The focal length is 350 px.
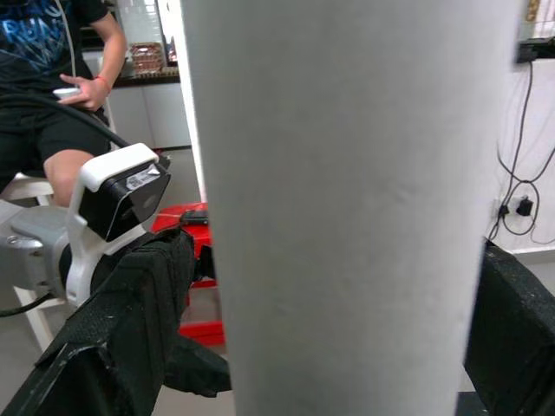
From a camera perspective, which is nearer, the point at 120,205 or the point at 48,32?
the point at 120,205

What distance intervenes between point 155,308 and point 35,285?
20.5 cm

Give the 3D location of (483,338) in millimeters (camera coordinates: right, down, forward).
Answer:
(43, 28, 74)

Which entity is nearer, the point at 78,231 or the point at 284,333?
the point at 284,333

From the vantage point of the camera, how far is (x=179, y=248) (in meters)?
0.10

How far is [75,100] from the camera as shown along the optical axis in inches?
36.45

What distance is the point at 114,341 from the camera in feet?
0.20

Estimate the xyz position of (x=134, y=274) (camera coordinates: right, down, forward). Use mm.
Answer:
(-30, 15, 75)

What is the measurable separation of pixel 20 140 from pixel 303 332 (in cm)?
109.2

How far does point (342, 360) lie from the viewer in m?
0.06

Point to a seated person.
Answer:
[51, 78]

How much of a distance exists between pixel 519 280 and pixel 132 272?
79 mm

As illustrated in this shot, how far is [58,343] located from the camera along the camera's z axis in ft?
0.20

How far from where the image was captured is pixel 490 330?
0.07m

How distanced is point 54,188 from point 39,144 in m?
0.14

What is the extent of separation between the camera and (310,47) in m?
0.05

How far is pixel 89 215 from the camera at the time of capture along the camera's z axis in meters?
0.19

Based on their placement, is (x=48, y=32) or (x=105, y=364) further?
(x=48, y=32)
